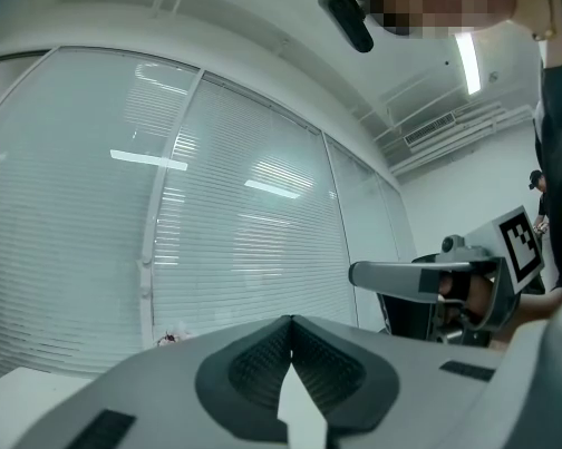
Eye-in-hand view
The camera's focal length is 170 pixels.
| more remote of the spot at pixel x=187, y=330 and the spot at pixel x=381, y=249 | The spot at pixel x=381, y=249. |
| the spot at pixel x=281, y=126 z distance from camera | 107.9 cm. |
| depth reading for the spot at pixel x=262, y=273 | 67.4 cm. |
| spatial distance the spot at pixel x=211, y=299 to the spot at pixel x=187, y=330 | 13.2 cm. |
